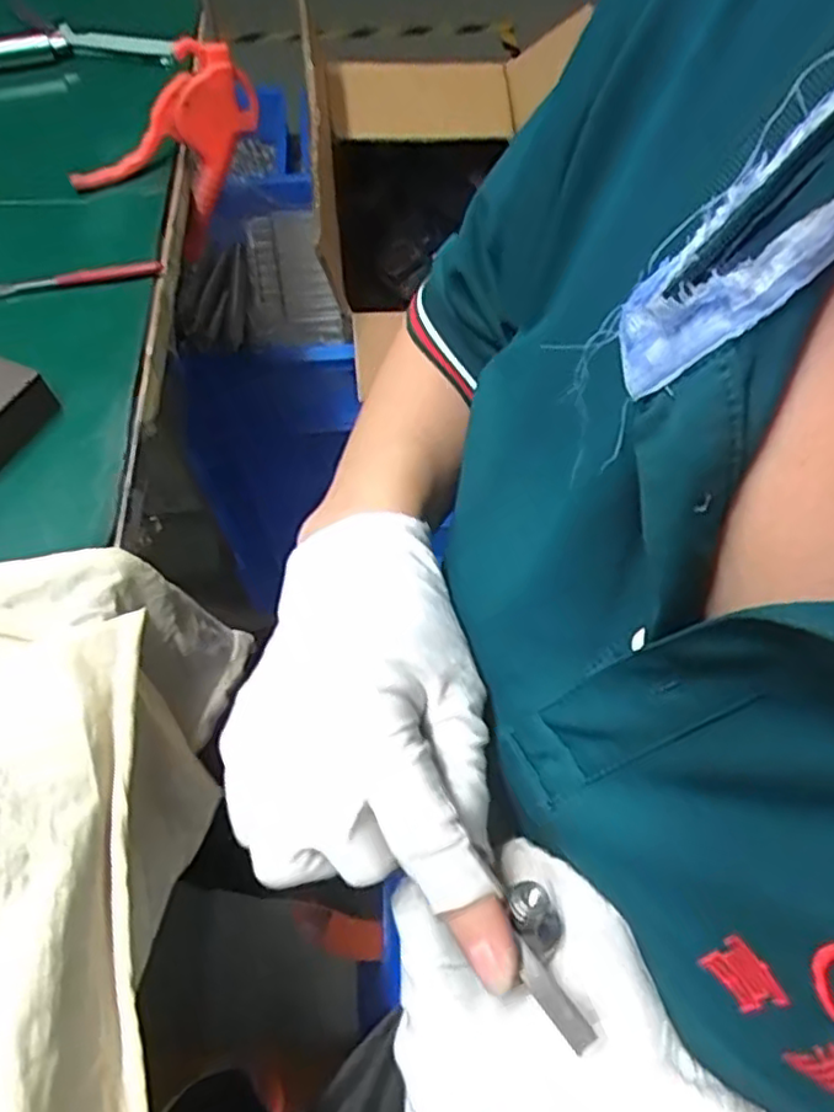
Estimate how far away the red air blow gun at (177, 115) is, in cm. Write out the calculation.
Edges: (186, 37), (91, 191)
Real size ≈ 12.2 cm
Apparent size = sqrt((186 - 91)^2 + (191 - 37)^2) = 181 px
Focal length ≈ 750 px
Depth = focal length * real size / apparent size = 750 * 12.2 / 181 = 50.6 cm
